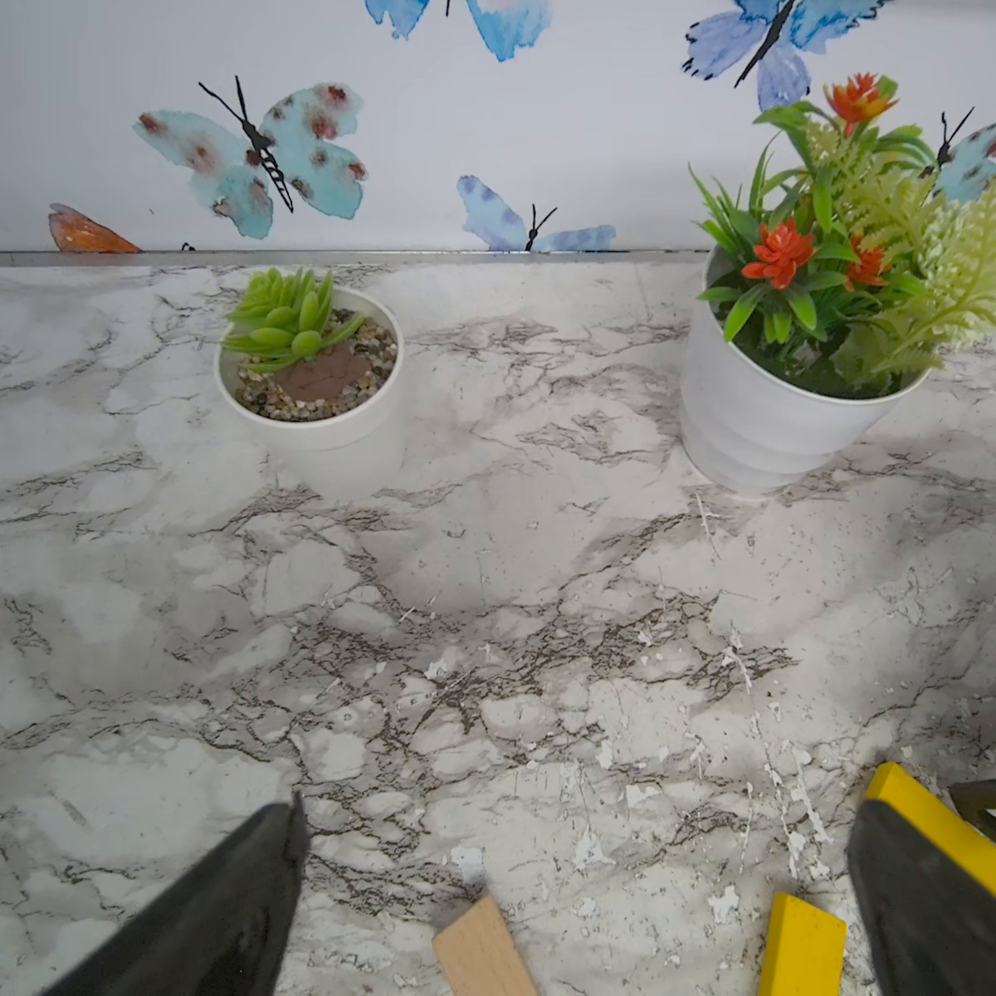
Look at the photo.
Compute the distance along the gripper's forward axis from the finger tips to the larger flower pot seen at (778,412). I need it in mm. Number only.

215

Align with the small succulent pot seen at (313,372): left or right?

left

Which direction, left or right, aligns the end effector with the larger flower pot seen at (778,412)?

right

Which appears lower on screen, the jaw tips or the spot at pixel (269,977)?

the spot at pixel (269,977)

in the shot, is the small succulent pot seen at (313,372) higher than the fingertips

yes

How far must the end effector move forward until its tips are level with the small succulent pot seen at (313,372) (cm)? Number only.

22

